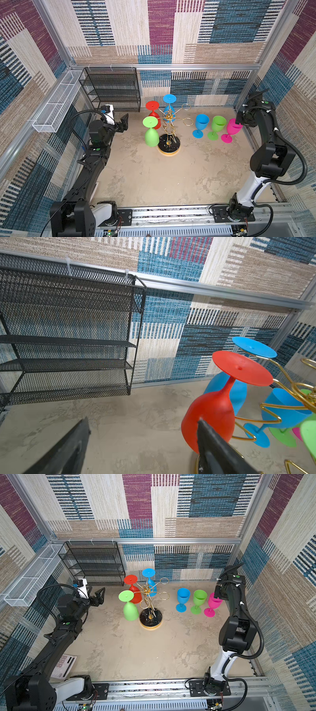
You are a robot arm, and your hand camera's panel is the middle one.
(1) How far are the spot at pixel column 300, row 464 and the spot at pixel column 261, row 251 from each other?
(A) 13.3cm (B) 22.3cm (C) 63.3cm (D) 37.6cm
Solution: C
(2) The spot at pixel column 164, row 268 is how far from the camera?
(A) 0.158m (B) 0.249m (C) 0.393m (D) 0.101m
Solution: C
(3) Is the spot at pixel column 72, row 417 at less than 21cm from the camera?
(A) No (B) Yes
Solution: A
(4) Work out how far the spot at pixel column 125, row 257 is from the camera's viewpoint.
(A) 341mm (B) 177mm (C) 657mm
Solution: A
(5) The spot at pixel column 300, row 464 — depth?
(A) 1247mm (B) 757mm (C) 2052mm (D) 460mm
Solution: D
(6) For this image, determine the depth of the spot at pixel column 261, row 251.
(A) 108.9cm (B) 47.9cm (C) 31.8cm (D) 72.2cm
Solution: B
